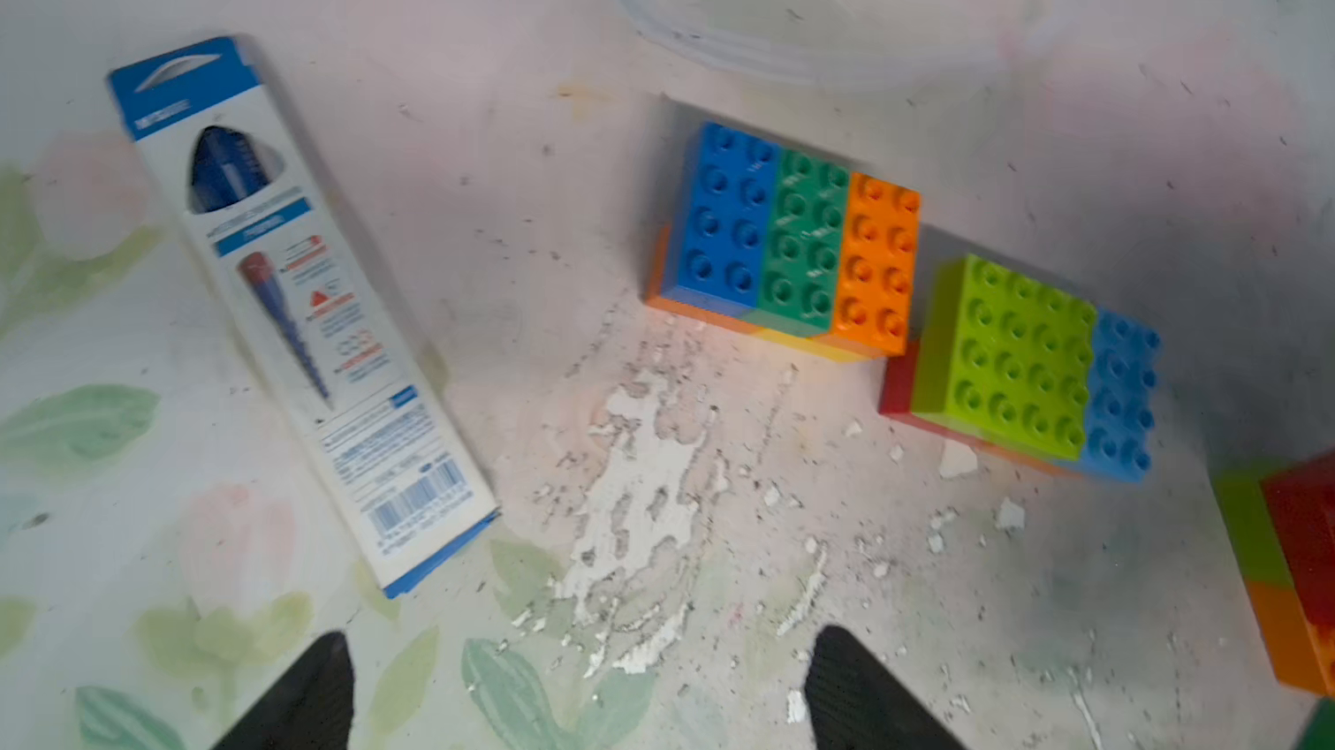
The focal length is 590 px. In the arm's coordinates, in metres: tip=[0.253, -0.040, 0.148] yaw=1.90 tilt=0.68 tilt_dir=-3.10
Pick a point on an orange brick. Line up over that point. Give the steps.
Orange brick: at (880, 235)
Where the gripper would land: (500, 504)
Gap right in the image ~ 0.149 m
Gap up in the image ~ 0.099 m
Image right, in the arm's axes = (cos(yaw), sin(yaw)) = (cos(1.90), sin(1.90)) = (-0.323, 0.946)
Image up, in the arm's axes = (-sin(yaw), cos(yaw)) = (-0.946, -0.323)
Move = gap right * image right + gap up * image up = 0.149 * (-0.323, 0.946) + 0.099 * (-0.946, -0.323) = (-0.142, 0.109) m
Goal = tip + move = (0.253, -0.040) + (-0.142, 0.109) = (0.111, 0.069) m
Distance to move = sqrt((-0.142)**2 + 0.109**2) = 0.179 m
Lined up before the move (within 0.02 m)? 0.179 >= 0.02, so no
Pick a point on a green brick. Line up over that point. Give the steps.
Green brick: at (1004, 345)
Where the gripper would land: (500, 504)
Gap right in the image ~ 0.200 m
Gap up in the image ~ 0.057 m
Image right, in the arm's axes = (cos(yaw), sin(yaw)) = (cos(1.90), sin(1.90)) = (-0.323, 0.946)
Image up, in the arm's axes = (-sin(yaw), cos(yaw)) = (-0.946, -0.323)
Move = gap right * image right + gap up * image up = 0.200 * (-0.323, 0.946) + 0.057 * (-0.946, -0.323) = (-0.119, 0.171) m
Goal = tip + move = (0.253, -0.040) + (-0.119, 0.171) = (0.134, 0.131) m
Distance to move = sqrt((-0.119)**2 + 0.171**2) = 0.208 m
Lined up before the move (within 0.02 m)? 0.208 >= 0.02, so no
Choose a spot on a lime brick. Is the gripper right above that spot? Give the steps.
Lime brick: at (1240, 496)
Where the gripper would land: (500, 504)
Gap right in the image ~ 0.369 m
Gap up in the image ~ -0.007 m
Image right, in the arm's axes = (cos(yaw), sin(yaw)) = (cos(1.90), sin(1.90)) = (-0.323, 0.946)
Image up, in the arm's axes = (-sin(yaw), cos(yaw)) = (-0.946, -0.323)
Move = gap right * image right + gap up * image up = 0.369 * (-0.323, 0.946) + (-0.007) * (-0.946, -0.323) = (-0.113, 0.351) m
Goal = tip + move = (0.253, -0.040) + (-0.113, 0.351) = (0.140, 0.311) m
Distance to move = sqrt((-0.113)**2 + 0.351**2) = 0.369 m
Lined up (within 0.02 m)? 0.369 >= 0.02, so no
